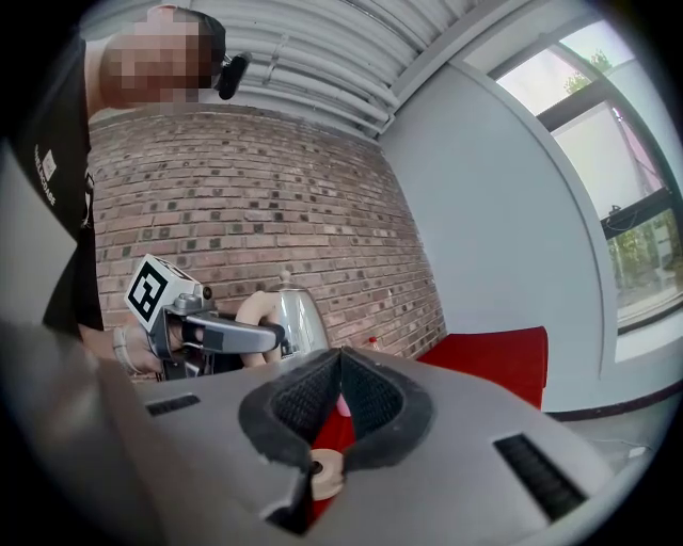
- Could you tell me how far apart the spot at [429, 359] and the spot at [207, 180] really are in mm? No need to be exact.
- 1377 millimeters
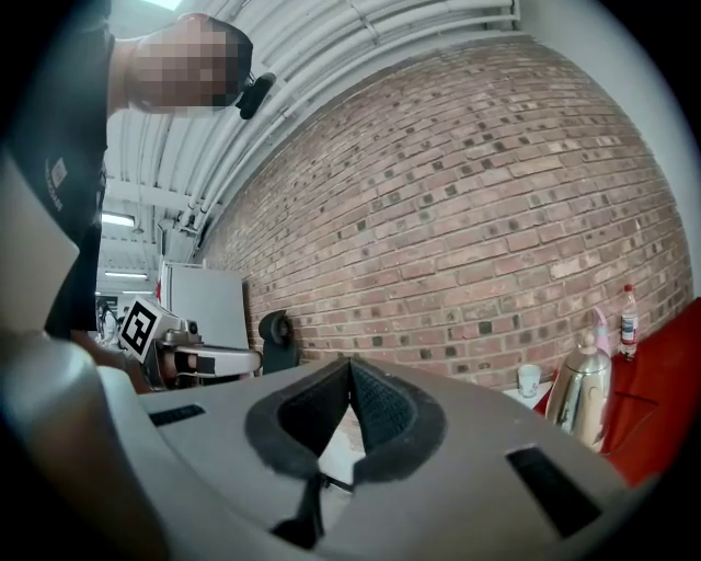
- Could you tell me how far apart the spot at [475, 240] and the spot at [462, 172] really are in mm? No need to be exact.
- 252 millimeters
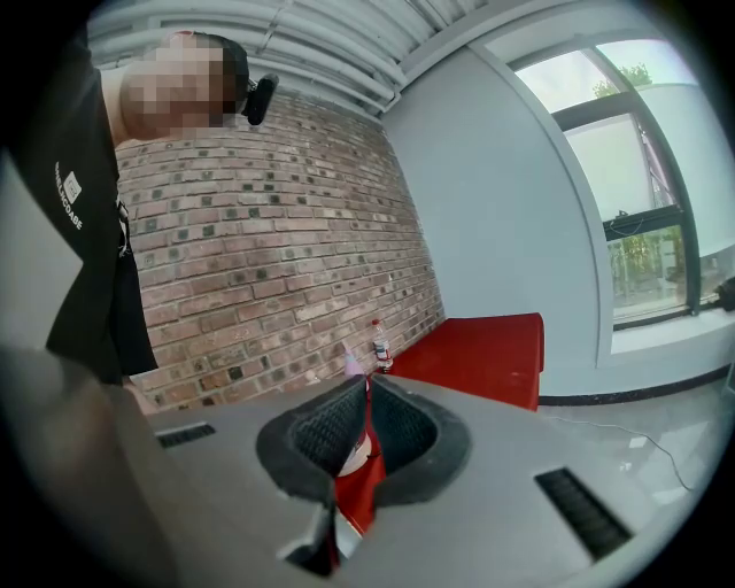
- Could you tell me how far apart the spot at [355, 289] and the spot at [397, 145] really are in mm? No need to be exact.
- 1350 millimeters
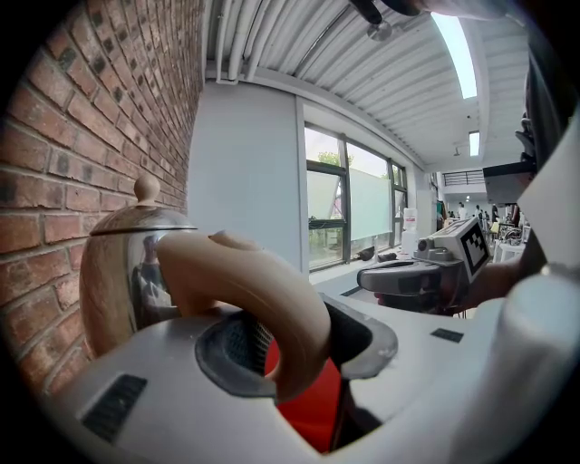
- Could you tell me how far apart the spot at [352, 169] and the spot at [343, 159] really are in mm? No need to be exact.
- 260 millimeters
